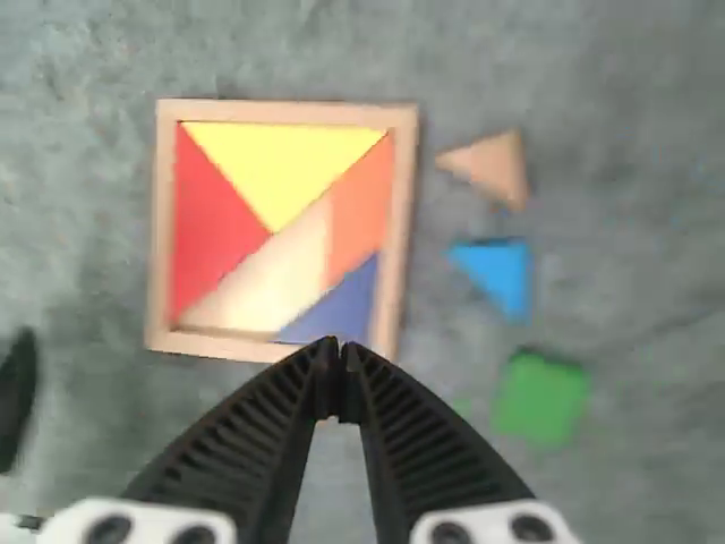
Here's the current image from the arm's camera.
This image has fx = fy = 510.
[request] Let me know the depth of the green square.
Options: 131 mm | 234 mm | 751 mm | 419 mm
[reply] 234 mm
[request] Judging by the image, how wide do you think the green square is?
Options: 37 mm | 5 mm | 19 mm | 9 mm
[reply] 37 mm
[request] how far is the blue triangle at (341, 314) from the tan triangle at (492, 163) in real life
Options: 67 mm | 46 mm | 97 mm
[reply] 97 mm
